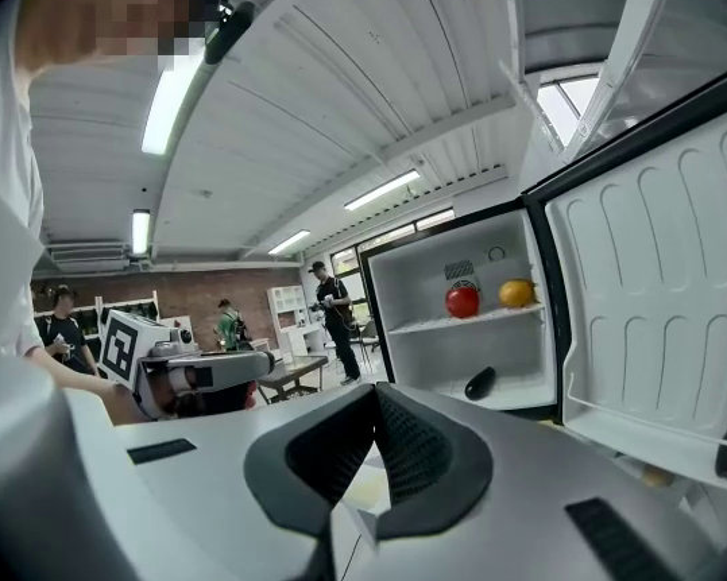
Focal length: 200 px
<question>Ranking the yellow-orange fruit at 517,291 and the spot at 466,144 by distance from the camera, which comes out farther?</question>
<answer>The spot at 466,144</answer>
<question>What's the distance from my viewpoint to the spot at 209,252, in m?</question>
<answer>3.783 meters</answer>
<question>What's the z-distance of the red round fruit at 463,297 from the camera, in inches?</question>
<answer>16.6 inches</answer>
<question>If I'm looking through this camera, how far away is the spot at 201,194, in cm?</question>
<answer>213.4 centimeters</answer>
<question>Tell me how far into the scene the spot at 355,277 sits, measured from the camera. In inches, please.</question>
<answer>167.3 inches</answer>
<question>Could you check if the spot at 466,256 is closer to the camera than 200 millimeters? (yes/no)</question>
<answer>No</answer>
